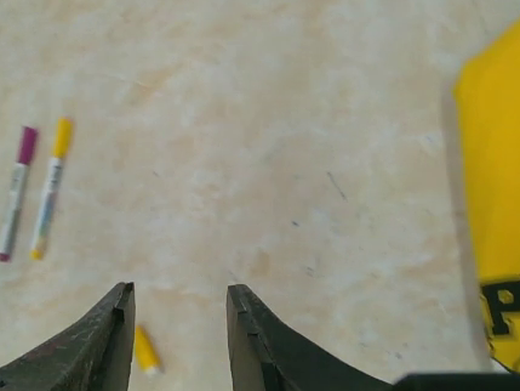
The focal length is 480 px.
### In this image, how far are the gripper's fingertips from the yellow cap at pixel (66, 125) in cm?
36.1 centimetres

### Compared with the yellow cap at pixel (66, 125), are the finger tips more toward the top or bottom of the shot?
bottom

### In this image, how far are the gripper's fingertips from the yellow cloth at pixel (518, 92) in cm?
22.6 centimetres

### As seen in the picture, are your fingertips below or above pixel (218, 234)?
below

